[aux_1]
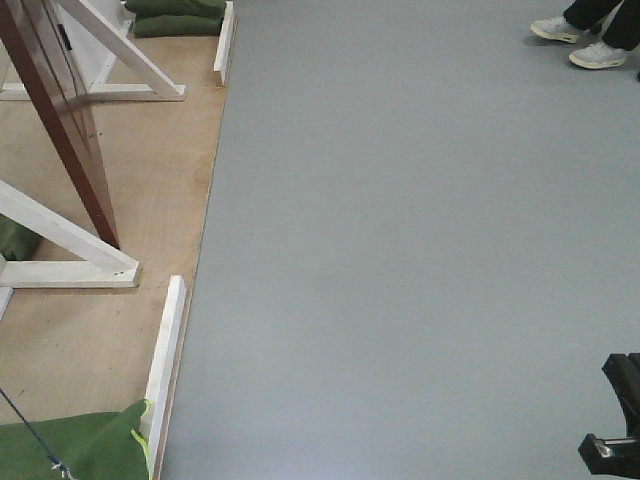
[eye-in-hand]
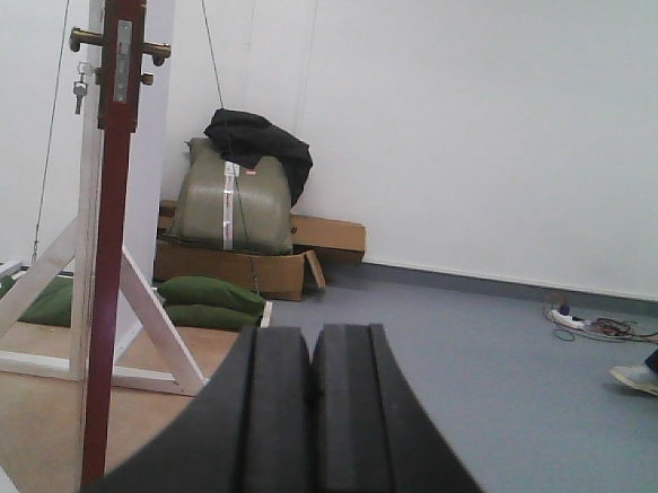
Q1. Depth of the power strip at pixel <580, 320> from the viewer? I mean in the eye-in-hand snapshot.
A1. 3.25 metres

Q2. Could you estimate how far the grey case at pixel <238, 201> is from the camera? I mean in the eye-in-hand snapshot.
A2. 2.78 metres

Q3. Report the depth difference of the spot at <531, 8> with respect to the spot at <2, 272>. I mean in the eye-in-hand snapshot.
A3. 0.76 metres

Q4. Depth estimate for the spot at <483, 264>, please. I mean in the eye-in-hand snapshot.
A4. 3.49 metres

